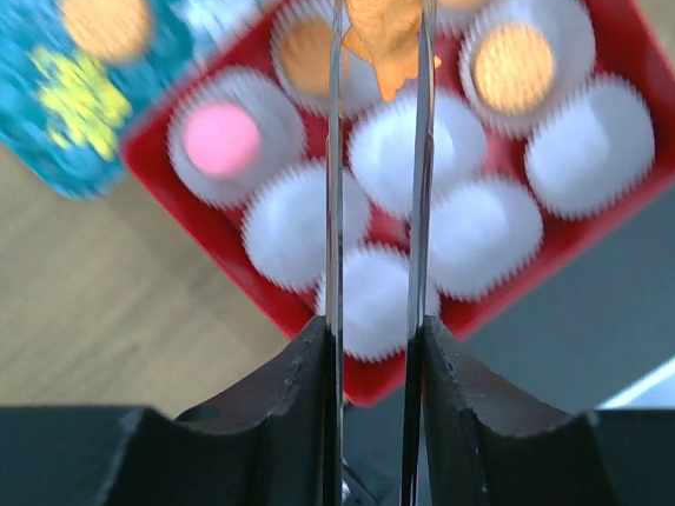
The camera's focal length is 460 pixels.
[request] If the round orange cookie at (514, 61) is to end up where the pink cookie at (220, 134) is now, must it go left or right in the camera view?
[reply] left
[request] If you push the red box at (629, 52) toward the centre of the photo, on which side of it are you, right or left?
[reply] right
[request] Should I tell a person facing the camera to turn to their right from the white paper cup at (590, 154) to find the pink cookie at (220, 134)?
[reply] yes
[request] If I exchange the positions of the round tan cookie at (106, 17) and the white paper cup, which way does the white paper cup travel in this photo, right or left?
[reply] left
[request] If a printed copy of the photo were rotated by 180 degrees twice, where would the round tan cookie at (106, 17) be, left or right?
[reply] left
